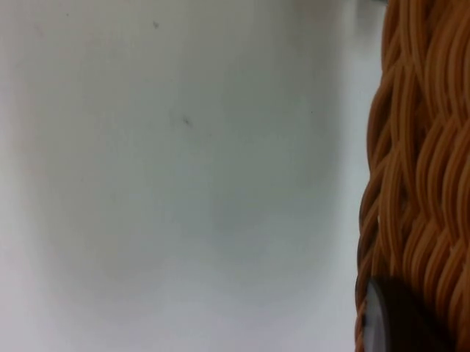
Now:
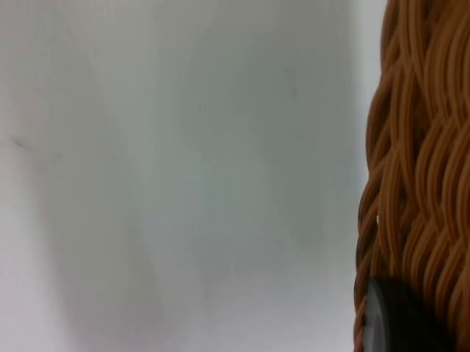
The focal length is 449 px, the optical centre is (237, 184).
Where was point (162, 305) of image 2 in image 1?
[258, 268]
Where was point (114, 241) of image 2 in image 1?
[234, 211]
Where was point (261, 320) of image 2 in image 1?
[326, 295]
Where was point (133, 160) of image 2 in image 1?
[258, 149]
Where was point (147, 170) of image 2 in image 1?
[266, 159]
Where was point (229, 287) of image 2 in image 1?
[307, 263]
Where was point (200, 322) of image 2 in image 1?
[282, 287]
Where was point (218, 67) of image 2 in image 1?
[329, 85]
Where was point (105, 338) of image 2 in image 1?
[215, 286]
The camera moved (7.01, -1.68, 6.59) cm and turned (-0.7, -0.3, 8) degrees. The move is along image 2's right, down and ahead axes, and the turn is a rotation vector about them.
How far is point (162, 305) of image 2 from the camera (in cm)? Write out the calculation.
Same point in image 1: (258, 268)
Lens distortion: small
Without the rotation = (258, 268) rotated by (0.7, 0.3, -8) degrees = (271, 258)
Parallax in x = 271 - 162 = 109 px
Pixels from centre = 271 - 237 = 34 px
Depth = (focal length * move right - pixels from centre * move ahead) / parallax = (449 * 7.01 - 34 * 6.59) / 109 = (3147.49 - 224.06) / 109 = 2923.43 / 109 = 26.8 cm
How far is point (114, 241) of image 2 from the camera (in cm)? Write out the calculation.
Same point in image 1: (234, 211)
Lens distortion: small
Without the rotation = (234, 211) rotated by (0.7, 0.3, -8) degrees = (240, 206)
Parallax in x = 240 - 114 = 126 px
Pixels from centre = 240 - 237 = 3 px
Depth = (focal length * move right - pixels from centre * move ahead) / parallax = (449 * 7.01 - 3 * 6.59) / 126 = (3147.49 - 19.77) / 126 = 3127.72 / 126 = 24.8 cm
